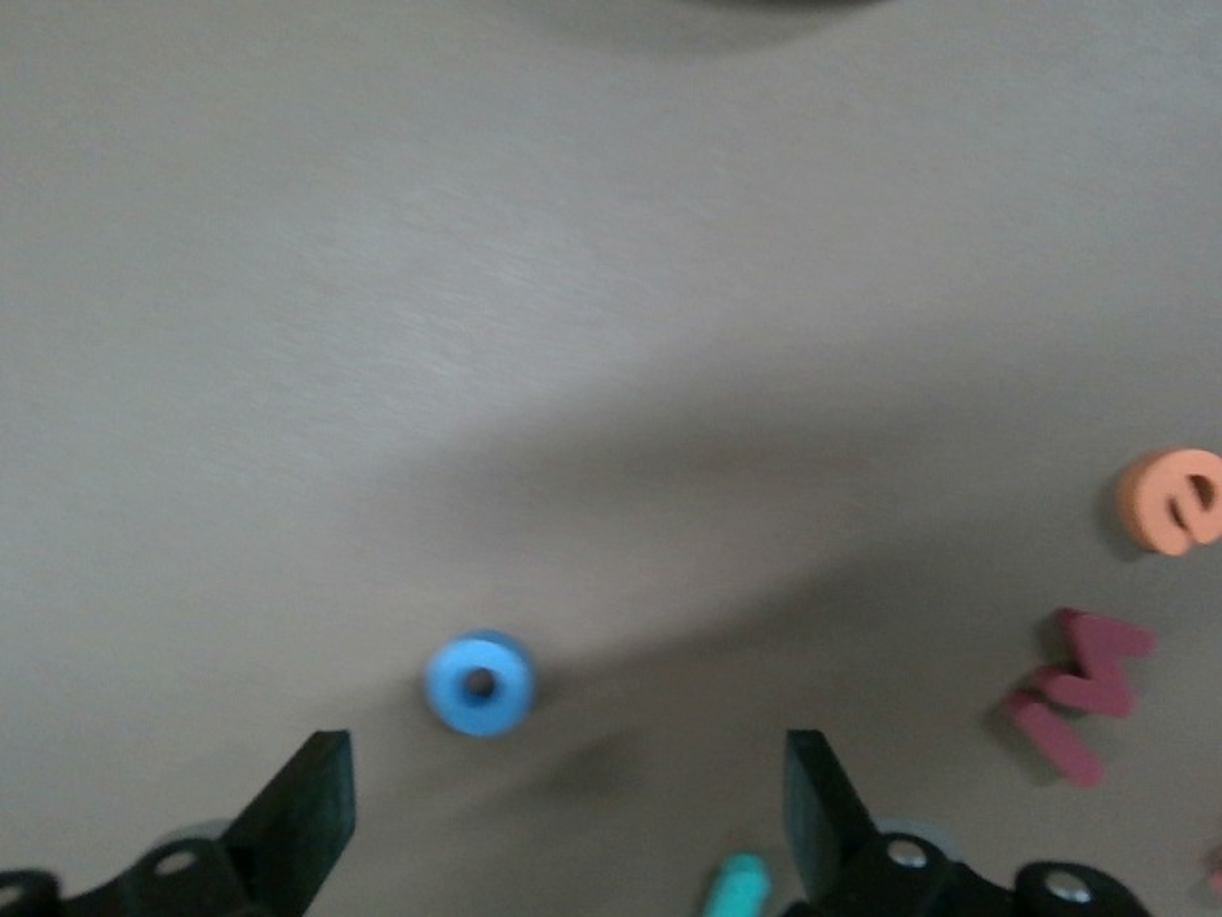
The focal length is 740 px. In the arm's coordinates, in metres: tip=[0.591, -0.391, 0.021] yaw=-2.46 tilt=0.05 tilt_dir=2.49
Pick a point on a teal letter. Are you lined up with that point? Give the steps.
Teal letter: pixel (739, 889)
Going straight down, the gripper lands at: (576, 692)
Gap right in the image: about 0.041 m
Gap up in the image: about -0.051 m
Image right, in the arm's axes = (cos(yaw), sin(yaw)) = (cos(-2.46), sin(-2.46)) = (-0.777, -0.630)
Image up, in the arm's axes = (-sin(yaw), cos(yaw)) = (0.630, -0.777)
Move = gap right * image right + gap up * image up = 0.041 * (-0.777, -0.630) + (-0.051) * (0.630, -0.777) = (-0.064, 0.014) m
New position = tip + move = (0.591, -0.391) + (-0.064, 0.014) = (0.527, -0.377) m
Length of the move = sqrt((-0.064)^2 + 0.014^2) = 0.066 m
Lined up (within 0.02 m)? 0.066 >= 0.02, so no
